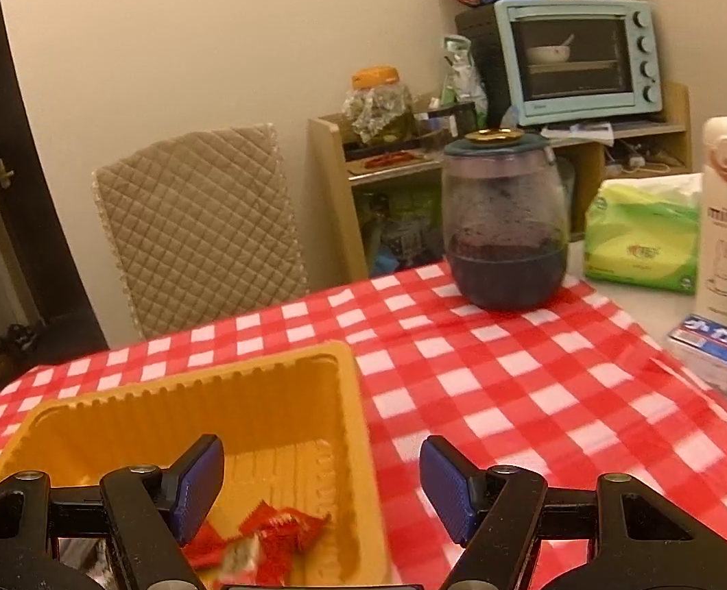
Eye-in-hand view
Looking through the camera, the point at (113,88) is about 45.3 inches away.
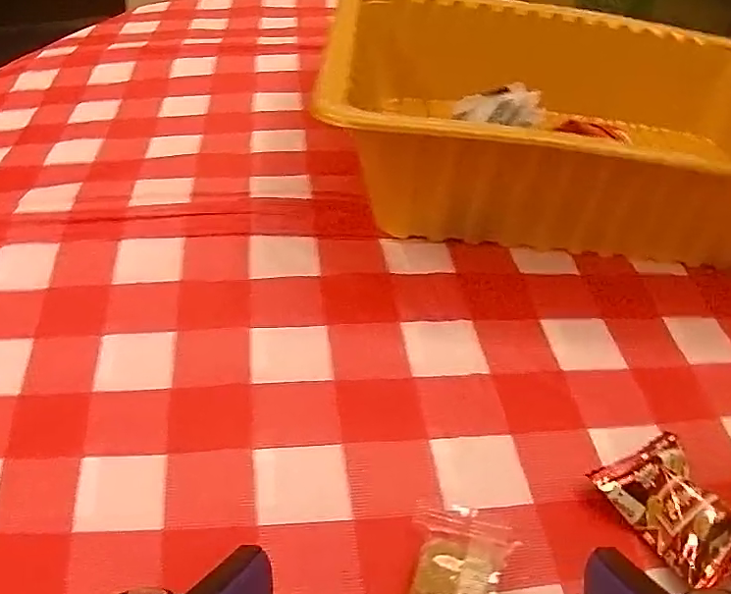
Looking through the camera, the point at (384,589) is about 7.3 inches away.
